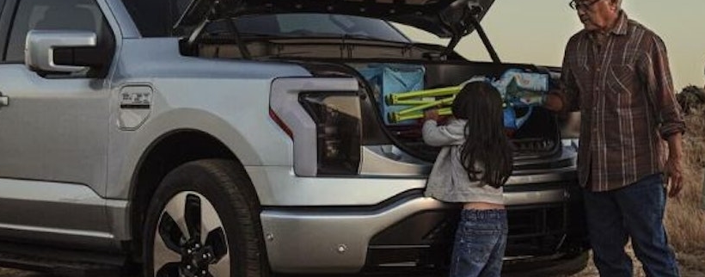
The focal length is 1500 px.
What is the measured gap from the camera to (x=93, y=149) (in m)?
7.02

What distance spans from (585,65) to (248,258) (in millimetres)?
1757

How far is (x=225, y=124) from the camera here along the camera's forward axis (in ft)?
20.7

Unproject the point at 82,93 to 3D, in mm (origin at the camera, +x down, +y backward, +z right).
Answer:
(-215, -7069, -1285)

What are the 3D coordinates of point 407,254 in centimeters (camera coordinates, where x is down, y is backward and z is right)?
(48, -623, 22)

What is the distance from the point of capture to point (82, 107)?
23.2 ft

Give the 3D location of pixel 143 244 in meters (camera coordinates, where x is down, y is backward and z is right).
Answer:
(0.48, -6.77, -0.95)

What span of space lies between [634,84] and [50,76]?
108 inches

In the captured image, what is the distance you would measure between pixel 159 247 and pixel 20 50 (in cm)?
167

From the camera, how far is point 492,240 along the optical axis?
247 inches

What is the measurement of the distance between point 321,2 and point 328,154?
1.49 meters

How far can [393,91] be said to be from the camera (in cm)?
647

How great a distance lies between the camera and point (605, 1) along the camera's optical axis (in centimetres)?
667

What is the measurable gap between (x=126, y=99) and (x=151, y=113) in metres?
0.22

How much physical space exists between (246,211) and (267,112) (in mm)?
437

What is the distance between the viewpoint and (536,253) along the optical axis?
680 cm

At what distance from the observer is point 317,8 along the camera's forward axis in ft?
24.3

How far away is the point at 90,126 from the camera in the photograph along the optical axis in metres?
7.03
